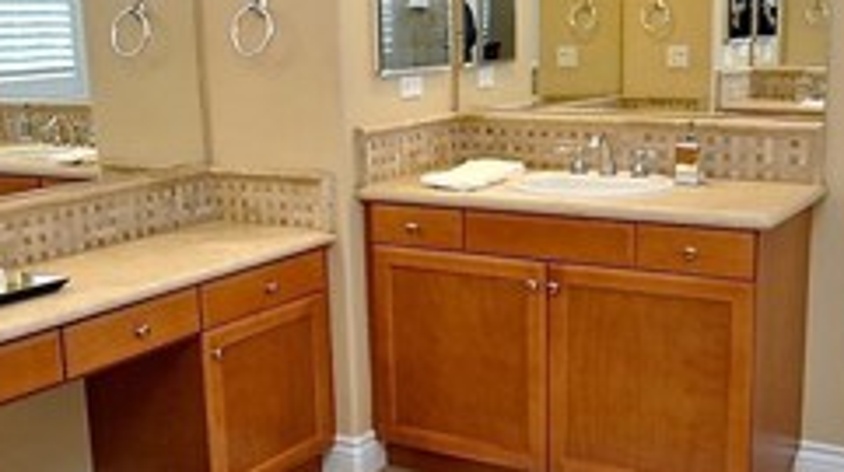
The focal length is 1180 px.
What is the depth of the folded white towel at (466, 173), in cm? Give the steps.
Opposite edges: (425, 187), (523, 162)
Actual size ≈ 31.0 cm
Size in pixels = √((523 − 425)² + (187 − 162)²) = 101 px
Depth = focal length × actual size / size in pixels = 1180 × 31.0 / 101 = 362.2 cm
